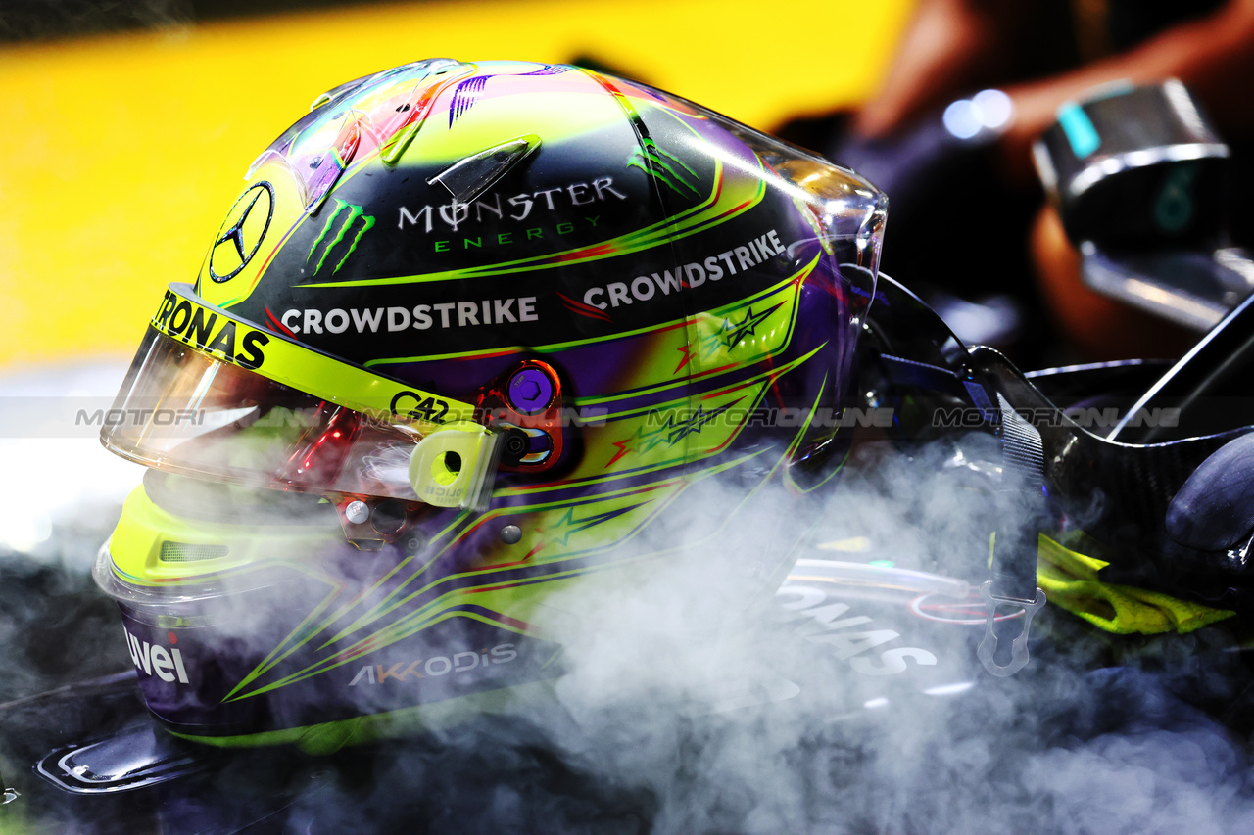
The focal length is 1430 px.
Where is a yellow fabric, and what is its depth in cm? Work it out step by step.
Position in the image: (1114, 599)
Opposite edges: (1036, 567), (1229, 617)
Span in the image = sqrt((1229 - 1036)^2 + (617 - 567)^2) = 199 px
True span: about 9.6 cm
Depth = focal length * true span / span in the image = 1430 * 9.6 / 199 = 69.0 cm
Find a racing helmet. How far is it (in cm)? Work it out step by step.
Position in the image: (470, 392)
Opposite edges: (125, 624), (815, 160)
Span in the image = sqrt((815 - 125)^2 + (624 - 160)^2) = 832 px
True span: about 33.3 cm
Depth = focal length * true span / span in the image = 1430 * 33.3 / 832 = 57.2 cm
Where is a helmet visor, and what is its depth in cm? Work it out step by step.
Position in the image: (289, 425)
Opposite edges: (120, 395), (492, 470)
Span in the image = sqrt((492 - 120)^2 + (470 - 395)^2) = 379 px
True span: about 14.9 cm
Depth = focal length * true span / span in the image = 1430 * 14.9 / 379 = 56.2 cm
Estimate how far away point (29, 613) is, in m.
0.72
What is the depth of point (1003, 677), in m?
0.65
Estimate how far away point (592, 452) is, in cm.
57.1
